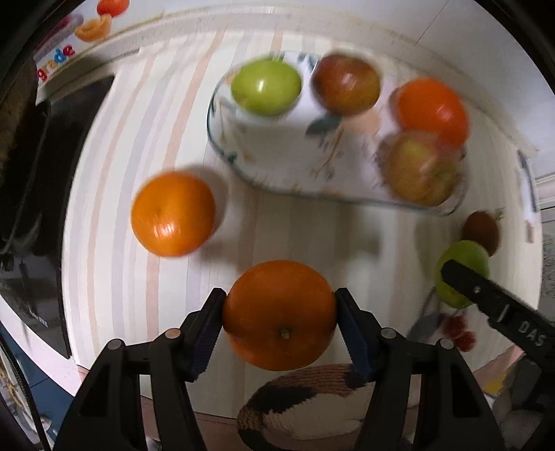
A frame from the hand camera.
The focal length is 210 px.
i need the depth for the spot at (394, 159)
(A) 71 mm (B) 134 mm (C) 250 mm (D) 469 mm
(B)

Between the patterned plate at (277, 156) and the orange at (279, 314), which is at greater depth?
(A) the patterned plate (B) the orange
(A)

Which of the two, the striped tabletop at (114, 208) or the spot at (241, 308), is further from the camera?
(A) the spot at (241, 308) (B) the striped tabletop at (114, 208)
(B)

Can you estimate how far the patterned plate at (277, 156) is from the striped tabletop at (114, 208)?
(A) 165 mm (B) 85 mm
(A)

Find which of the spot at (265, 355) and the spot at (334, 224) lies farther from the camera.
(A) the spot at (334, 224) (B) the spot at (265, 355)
(A)

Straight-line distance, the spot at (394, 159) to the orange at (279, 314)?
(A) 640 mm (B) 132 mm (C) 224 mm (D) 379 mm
(B)

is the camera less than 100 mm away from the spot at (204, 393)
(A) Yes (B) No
(B)

